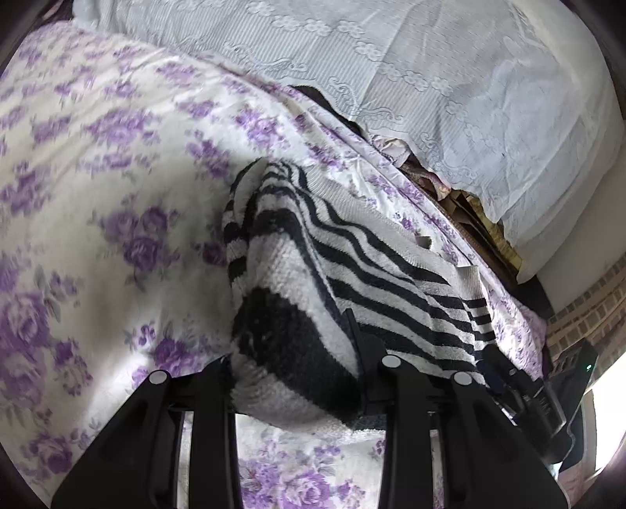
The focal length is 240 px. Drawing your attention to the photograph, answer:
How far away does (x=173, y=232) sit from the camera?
123 mm

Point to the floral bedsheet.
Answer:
[98,176]

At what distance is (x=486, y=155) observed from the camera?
1.303 ft

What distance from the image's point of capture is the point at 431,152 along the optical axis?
0.434 metres

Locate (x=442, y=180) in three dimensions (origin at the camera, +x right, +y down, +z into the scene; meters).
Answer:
(0.301, -0.175, 0.466)

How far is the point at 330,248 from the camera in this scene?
0.582 ft

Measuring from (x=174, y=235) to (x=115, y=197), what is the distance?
4.5cm

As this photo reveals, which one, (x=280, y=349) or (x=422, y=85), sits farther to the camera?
(x=422, y=85)

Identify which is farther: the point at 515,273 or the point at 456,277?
the point at 515,273

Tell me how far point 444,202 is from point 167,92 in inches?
24.99

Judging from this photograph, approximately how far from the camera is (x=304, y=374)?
0.070 meters

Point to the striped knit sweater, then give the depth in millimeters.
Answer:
[352, 274], 174 millimeters

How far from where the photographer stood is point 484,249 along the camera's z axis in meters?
0.573

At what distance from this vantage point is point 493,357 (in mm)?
154

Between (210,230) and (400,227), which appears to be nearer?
(210,230)

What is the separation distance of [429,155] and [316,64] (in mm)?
301

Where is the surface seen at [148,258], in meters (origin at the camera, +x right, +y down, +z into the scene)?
(-0.083, 0.001, 0.104)

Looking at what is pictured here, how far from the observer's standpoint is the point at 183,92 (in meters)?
0.192

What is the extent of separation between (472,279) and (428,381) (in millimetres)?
319
